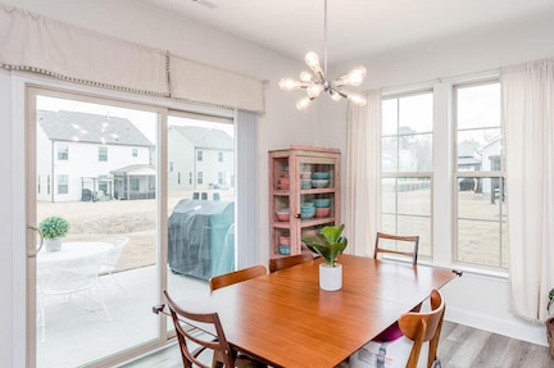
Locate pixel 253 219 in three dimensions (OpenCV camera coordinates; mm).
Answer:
(-226, 370, 3725)

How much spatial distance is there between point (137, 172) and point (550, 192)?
11.2 feet

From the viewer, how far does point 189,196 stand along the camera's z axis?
336 centimetres

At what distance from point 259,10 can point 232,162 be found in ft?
4.78

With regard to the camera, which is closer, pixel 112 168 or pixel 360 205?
pixel 112 168

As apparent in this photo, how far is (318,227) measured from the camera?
13.5 feet

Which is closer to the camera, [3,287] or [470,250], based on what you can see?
[3,287]

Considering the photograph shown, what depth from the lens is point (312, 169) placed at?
3.91m

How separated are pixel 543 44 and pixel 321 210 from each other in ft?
8.69

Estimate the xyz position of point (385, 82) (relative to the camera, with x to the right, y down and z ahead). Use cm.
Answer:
(124, -115, 389)

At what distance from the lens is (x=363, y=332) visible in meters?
1.49

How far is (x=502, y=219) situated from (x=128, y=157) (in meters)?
3.39

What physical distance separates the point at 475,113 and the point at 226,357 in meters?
3.28

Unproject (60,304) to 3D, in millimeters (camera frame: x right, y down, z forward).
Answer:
(-1528, 861, 2741)

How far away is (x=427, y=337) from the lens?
1.46 m

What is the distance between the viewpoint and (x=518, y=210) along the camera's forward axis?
293cm

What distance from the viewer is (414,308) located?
70.9 inches

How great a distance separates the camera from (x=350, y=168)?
4.07 metres

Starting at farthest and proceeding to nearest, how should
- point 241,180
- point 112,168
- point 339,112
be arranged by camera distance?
1. point 339,112
2. point 241,180
3. point 112,168

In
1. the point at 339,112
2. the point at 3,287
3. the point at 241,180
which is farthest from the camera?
the point at 339,112

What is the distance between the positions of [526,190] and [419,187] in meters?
1.04

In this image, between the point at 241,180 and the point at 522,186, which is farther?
the point at 241,180

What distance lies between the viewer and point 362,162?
13.0ft
